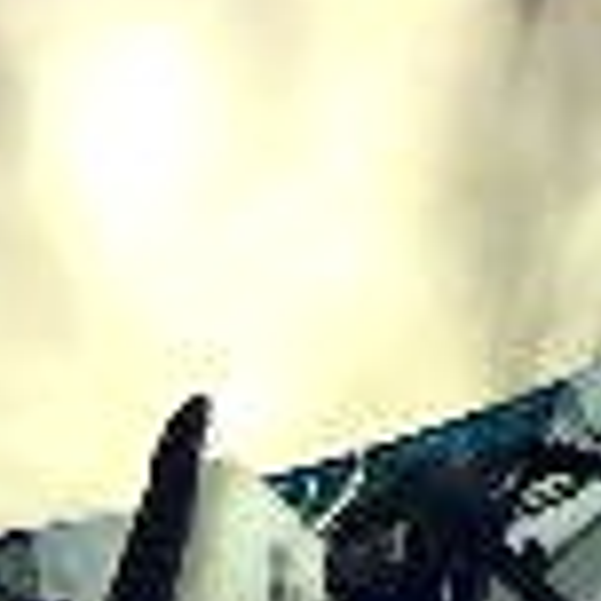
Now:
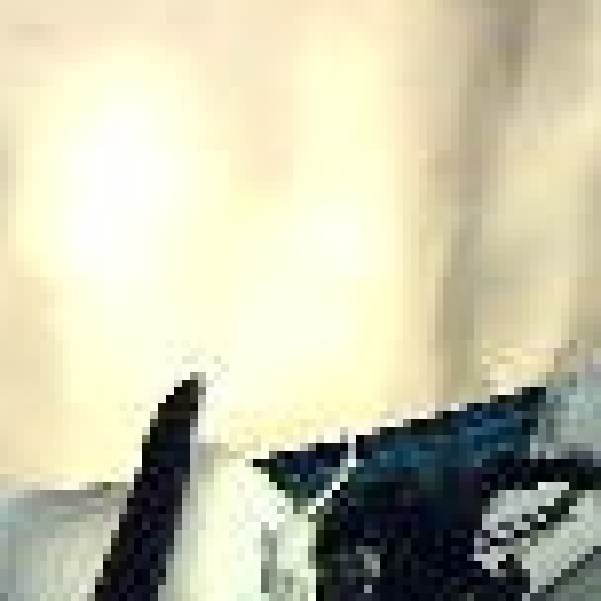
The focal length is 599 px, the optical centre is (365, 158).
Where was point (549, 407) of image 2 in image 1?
[564, 395]
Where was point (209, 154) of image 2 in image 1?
[243, 173]
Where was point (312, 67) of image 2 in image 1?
[345, 84]
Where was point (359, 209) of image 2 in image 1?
[387, 219]
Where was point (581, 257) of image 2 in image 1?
[598, 254]
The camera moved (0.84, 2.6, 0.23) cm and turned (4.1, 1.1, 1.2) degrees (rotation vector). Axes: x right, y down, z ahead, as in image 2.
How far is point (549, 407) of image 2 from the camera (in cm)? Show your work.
In image 1: (564, 395)
Lens distortion: too large to triangulate
Estimated depth: about 50.9 cm
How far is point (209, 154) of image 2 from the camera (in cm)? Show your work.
In image 1: (243, 173)
Lens distortion: small
Corrected for the turn = (243, 173) rotated by (-4.1, -1.1, -1.2) degrees = (231, 219)
Disparity in y = 219 - 154 = 65 px
Pixels from centre = 219 - 158 = 61 px
Depth = (focal length * move down - pixels from centre * move ahead) / disparity = (599 * 2.6 - 61 * 0.23) / 65 = (1557.4 - 14.03) / 65 = 1543.37 / 65 = 23.7 cm
